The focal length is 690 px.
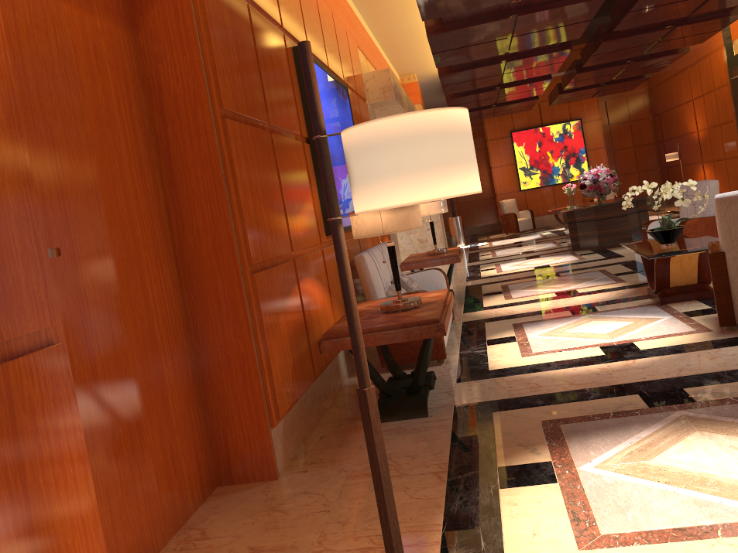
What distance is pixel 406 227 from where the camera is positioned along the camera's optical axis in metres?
4.15

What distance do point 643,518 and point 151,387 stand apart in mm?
2049

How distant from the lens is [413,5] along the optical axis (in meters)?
10.0

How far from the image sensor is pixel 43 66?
259cm

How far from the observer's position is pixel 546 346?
17.4 ft

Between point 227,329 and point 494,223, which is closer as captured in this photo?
point 227,329

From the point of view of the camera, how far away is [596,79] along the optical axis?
1479 cm

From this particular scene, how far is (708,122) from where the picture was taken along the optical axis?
53.3ft

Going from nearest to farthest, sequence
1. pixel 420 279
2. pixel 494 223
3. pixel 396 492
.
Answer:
pixel 396 492 < pixel 420 279 < pixel 494 223

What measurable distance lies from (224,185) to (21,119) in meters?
1.54

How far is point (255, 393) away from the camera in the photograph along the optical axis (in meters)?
3.48

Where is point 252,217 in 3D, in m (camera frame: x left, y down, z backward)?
(0.61, -0.31, -3.58)

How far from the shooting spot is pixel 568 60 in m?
16.9

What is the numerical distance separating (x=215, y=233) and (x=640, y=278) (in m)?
5.77

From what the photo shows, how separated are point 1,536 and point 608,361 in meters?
3.86

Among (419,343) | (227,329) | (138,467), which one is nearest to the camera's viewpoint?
(138,467)

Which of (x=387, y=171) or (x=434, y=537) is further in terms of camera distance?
(x=434, y=537)

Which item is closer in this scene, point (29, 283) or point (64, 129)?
point (29, 283)

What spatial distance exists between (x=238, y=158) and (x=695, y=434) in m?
2.55

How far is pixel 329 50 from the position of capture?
6.65 m

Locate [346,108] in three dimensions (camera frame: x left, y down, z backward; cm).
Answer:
(22, -168, -678)

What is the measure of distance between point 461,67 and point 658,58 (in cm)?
487

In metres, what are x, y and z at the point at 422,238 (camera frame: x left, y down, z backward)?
(-1.21, -0.87, -15.58)
